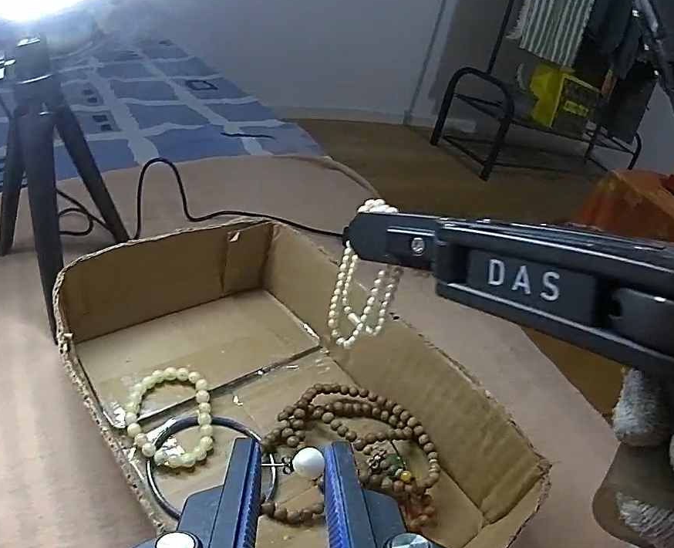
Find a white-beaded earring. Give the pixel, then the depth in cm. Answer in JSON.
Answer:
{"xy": [307, 462], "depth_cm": 11.5}

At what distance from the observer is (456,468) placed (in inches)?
10.23

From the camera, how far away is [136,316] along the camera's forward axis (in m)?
0.303

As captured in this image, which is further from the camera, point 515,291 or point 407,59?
point 407,59

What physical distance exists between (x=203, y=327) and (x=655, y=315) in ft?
0.957

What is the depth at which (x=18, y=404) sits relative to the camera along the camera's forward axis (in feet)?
0.763

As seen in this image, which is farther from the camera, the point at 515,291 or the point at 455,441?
the point at 455,441

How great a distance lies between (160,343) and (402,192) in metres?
1.266

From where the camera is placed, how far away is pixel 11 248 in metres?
0.348

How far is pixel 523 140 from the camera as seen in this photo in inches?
93.68

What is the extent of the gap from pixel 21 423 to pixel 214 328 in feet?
0.478

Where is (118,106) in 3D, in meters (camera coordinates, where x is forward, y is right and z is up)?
(0.718, -0.361, 0.296)

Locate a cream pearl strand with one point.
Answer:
[362, 294]

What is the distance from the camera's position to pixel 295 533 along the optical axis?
0.695ft

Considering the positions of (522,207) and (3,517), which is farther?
(522,207)

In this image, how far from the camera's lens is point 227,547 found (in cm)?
7.3

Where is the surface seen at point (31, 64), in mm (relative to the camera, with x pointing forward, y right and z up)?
(234, -185, 140)

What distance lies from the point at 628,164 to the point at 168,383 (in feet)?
10.790

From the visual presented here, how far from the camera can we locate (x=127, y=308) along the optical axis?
295mm

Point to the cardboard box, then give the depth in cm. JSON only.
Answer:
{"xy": [488, 434], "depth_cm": 24.5}
